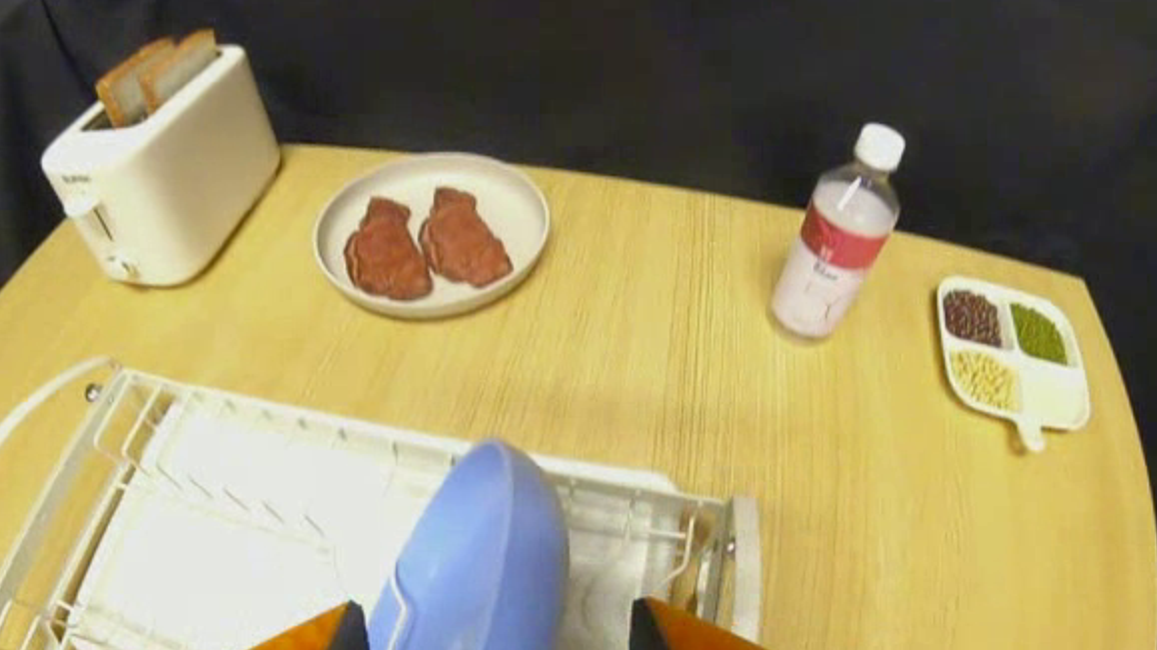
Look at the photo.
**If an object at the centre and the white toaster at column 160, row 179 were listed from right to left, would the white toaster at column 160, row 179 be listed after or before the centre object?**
after

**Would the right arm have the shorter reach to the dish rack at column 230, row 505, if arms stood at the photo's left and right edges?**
no

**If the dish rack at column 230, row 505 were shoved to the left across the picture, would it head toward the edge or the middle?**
the edge

